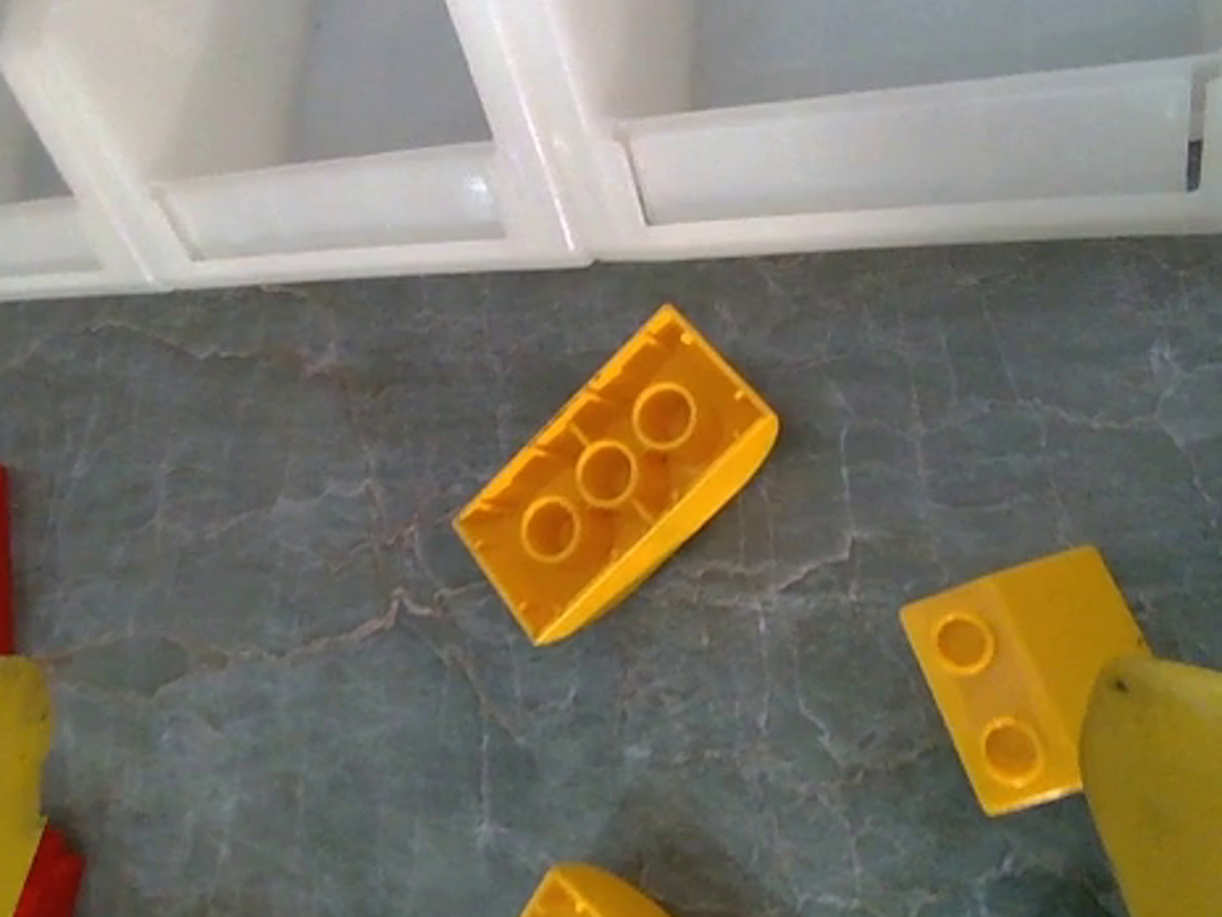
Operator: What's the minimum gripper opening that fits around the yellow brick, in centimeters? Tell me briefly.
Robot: In reality, the yellow brick is 3.5 centimetres wide.
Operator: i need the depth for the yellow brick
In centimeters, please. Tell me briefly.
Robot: From the viewpoint of this photo, the yellow brick is 20.4 centimetres away.
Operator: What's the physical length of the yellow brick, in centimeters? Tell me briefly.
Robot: From one end to the other, the yellow brick is roughly 6.3 centimetres.
